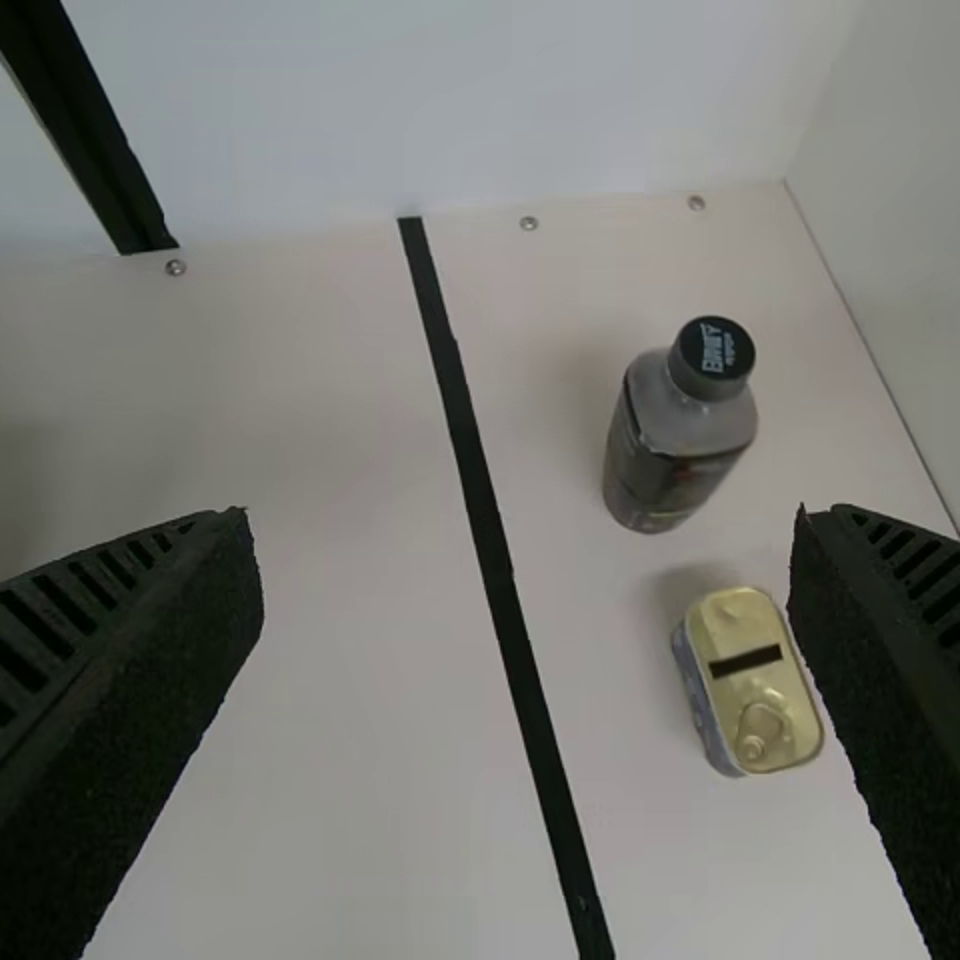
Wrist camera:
Q1. Do you know how wide the bottle at pixel (673, 449) is in cm? Tell me briefly.
A1. That'd be about 7.3 centimeters.

